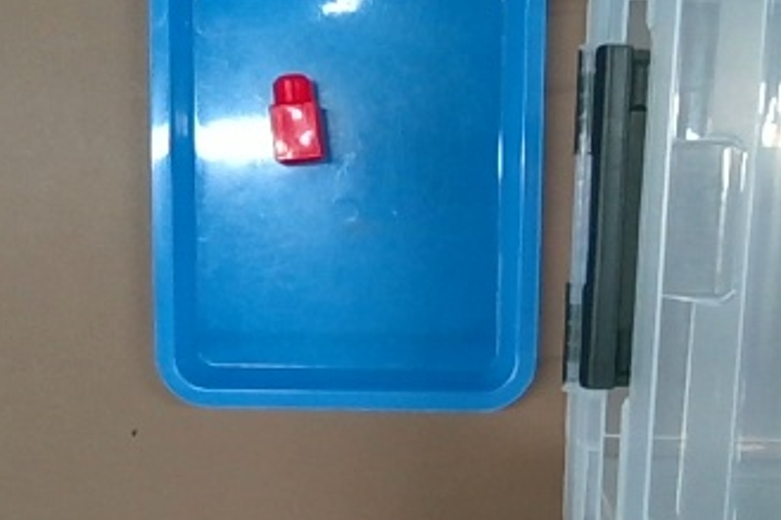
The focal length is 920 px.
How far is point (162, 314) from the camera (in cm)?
64.2
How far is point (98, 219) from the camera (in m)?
0.66
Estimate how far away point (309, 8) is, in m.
0.64
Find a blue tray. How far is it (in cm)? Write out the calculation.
Position in the image: (172, 179)
Edges: (153, 162), (542, 162)
Span in pixels = 542 - 153 = 389 px
Actual span: about 26.6 cm
Depth = focal length * actual span / span in pixels = 920 * 26.6 / 389 = 62.9 cm
